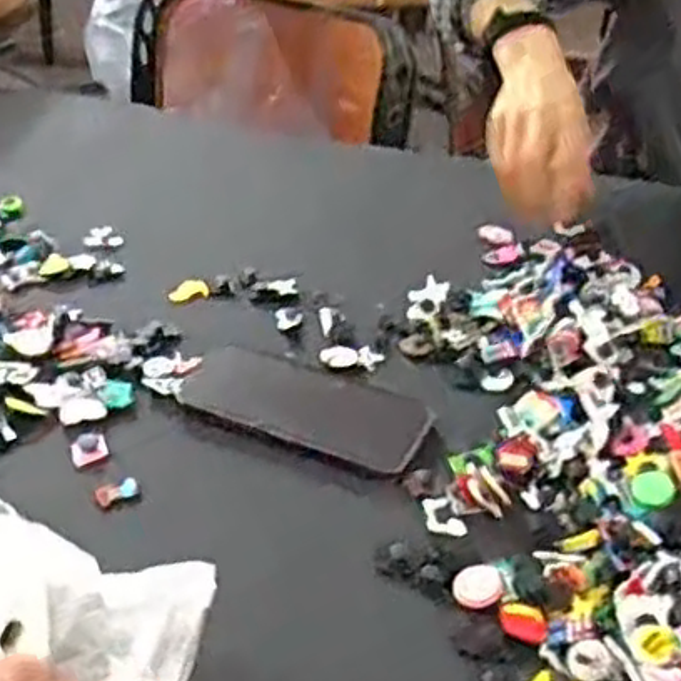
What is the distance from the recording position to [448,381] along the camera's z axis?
2.369 ft

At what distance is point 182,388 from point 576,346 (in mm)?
291

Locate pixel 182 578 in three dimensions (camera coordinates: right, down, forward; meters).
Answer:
(-0.071, 0.107, 0.463)

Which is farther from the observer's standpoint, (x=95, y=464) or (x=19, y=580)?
(x=95, y=464)

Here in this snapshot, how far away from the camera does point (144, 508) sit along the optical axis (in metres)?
0.611

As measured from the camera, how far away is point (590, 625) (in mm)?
537

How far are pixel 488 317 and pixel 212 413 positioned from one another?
24.3 centimetres

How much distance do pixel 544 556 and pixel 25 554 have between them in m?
0.284

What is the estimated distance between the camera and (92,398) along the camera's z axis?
2.229ft

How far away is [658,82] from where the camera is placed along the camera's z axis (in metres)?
1.196

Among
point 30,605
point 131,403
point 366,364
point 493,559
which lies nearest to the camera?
point 30,605

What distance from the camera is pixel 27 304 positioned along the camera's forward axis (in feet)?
2.564

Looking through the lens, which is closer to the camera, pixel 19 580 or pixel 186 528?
pixel 19 580

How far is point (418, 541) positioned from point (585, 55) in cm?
79.6

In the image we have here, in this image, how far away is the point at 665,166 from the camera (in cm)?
121.4

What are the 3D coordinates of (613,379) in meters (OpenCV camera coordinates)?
(0.193, 0.028, 0.750)

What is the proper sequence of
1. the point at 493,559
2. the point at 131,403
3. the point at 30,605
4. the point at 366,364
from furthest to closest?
the point at 366,364 → the point at 131,403 → the point at 493,559 → the point at 30,605

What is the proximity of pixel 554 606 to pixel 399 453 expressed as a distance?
149mm

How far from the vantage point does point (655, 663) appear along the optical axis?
0.508 metres

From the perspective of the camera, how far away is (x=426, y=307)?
815mm

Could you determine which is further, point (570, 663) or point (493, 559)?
point (493, 559)

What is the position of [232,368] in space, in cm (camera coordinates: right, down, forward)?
(-7.5, 2.0, 73.2)

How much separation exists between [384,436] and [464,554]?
0.115 m
